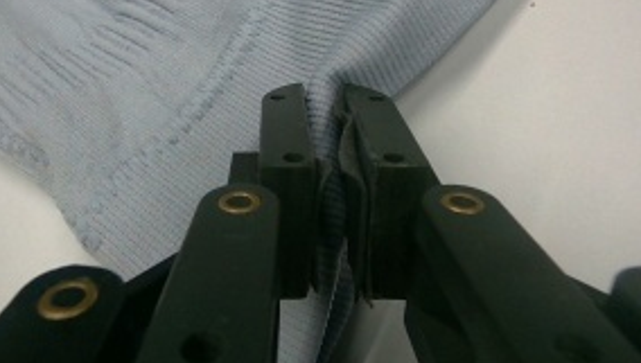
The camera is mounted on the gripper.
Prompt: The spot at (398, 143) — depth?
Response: 8.6 centimetres.

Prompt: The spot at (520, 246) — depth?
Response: 6.7 centimetres.

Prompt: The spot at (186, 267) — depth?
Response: 6.2 centimetres.

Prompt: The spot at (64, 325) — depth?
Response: 5.5 centimetres.

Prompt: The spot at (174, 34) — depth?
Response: 13.9 centimetres.

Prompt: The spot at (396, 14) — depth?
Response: 12.0 centimetres.

